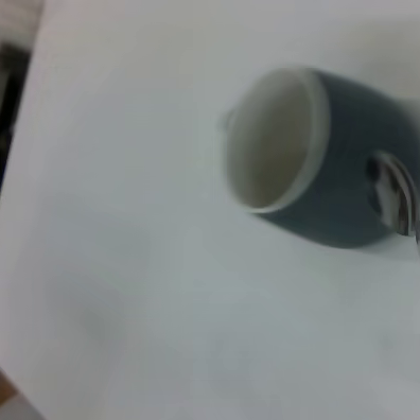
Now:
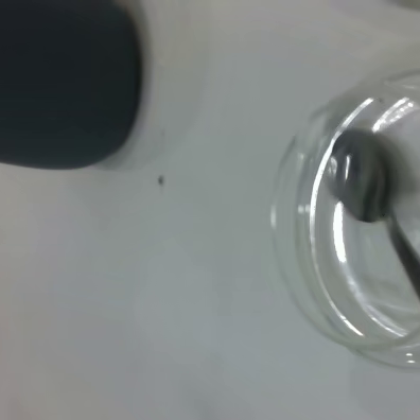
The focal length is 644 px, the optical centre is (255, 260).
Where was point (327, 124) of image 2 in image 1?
out of view
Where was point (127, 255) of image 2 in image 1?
[365, 328]
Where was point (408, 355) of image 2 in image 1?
out of view
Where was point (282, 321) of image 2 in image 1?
out of view
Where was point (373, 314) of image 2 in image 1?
out of view
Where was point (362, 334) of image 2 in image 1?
out of view
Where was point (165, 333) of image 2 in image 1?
[404, 409]
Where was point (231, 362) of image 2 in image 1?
out of view
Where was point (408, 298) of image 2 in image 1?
out of view
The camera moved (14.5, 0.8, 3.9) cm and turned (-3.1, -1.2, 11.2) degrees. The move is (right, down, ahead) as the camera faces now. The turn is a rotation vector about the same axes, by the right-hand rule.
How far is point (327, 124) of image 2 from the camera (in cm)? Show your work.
In image 1: out of view, so can't triangulate
Depth ≈ 22.8 cm
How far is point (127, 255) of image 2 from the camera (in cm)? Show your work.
In image 1: (365, 328)
Lens distortion: small
Corrected for the turn = (365, 328) rotated by (3.1, 1.2, -11.2) degrees = (386, 269)
Shift in x = 386 - 127 = 259 px
Pixels from centre = 386 - 255 = 131 px
Depth = (focal length × move right - pixels from centre × move ahead) / shift = (644 × 14.5 - 131 × 3.9) / 259 = (9338 - 510.9) / 259 = 8827.1 / 259 = 34.1 cm
